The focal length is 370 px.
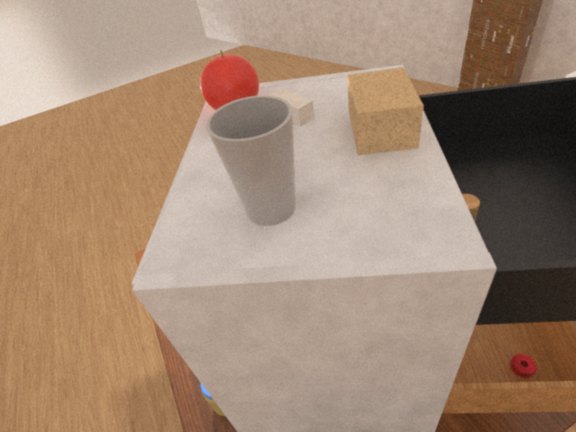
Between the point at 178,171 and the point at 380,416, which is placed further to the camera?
the point at 380,416

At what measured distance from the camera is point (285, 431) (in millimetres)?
603

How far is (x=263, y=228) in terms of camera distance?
0.37 meters

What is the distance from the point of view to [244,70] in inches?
19.89

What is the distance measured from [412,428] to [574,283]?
0.35m

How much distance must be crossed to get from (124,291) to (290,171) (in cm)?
203.2

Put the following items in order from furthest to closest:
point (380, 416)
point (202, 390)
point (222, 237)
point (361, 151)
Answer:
point (202, 390), point (380, 416), point (361, 151), point (222, 237)

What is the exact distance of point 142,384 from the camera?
66.33 inches

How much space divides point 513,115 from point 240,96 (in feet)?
1.45

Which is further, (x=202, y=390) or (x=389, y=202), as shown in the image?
(x=202, y=390)

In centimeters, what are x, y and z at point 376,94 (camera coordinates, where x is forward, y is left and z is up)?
(42.1, -9.9, 13.7)

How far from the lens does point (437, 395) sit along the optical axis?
480mm

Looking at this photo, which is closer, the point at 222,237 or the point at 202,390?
the point at 222,237

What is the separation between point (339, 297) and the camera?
33.5cm

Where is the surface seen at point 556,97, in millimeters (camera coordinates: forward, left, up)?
(582, -417, 184)

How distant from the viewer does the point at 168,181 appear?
280.8cm

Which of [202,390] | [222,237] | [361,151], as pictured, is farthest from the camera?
[202,390]

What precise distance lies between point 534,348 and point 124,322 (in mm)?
1845

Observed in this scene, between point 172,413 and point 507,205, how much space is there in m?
1.57

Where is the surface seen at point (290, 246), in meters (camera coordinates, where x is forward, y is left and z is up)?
(0.349, -0.002, -0.029)

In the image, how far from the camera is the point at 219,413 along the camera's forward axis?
30.62 inches

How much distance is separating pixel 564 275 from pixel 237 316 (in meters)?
0.31

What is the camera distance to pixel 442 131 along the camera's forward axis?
63.0 centimetres
